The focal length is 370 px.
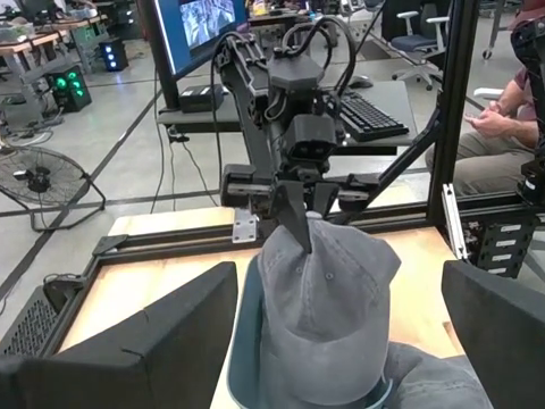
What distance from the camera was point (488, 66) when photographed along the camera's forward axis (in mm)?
4087

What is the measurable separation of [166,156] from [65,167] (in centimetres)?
103.8

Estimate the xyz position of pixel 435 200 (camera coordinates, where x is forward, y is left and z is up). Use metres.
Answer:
(0.759, -0.348, 0.009)

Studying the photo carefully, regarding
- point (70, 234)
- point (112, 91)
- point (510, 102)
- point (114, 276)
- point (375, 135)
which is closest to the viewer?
point (114, 276)

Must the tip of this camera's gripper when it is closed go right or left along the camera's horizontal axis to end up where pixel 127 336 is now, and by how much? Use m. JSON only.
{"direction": "left", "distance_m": 0.044}

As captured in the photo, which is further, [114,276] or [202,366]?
[114,276]

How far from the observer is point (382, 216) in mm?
831

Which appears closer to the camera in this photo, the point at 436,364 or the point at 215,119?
the point at 436,364

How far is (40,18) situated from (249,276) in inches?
239.56

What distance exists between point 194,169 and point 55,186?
40.18 inches

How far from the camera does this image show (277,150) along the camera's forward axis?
17.47 inches

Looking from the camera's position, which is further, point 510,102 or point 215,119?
point 510,102

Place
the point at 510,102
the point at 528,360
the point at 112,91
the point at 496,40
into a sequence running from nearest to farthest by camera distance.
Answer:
the point at 528,360
the point at 510,102
the point at 496,40
the point at 112,91

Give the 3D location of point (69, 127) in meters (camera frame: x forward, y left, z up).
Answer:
(4.465, 2.350, 0.893)

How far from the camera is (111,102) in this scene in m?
5.21

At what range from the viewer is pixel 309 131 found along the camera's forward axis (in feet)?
1.25

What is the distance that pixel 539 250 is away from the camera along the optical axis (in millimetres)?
1801

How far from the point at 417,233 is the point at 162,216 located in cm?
60.9

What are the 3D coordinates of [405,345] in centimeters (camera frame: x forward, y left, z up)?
(48.5, -18.2, -19.3)

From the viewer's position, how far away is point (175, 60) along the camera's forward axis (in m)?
1.04

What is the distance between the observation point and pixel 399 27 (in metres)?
4.41

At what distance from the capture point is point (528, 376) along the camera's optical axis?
0.222ft

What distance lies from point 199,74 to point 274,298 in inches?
43.43

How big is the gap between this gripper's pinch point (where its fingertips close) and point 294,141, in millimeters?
289

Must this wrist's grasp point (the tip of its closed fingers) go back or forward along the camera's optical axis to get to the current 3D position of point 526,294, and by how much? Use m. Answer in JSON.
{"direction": "back", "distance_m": 0.034}

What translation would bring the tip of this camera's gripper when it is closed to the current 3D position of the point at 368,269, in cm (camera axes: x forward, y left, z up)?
(24.3, -7.5, -4.3)

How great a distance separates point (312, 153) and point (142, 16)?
760 millimetres
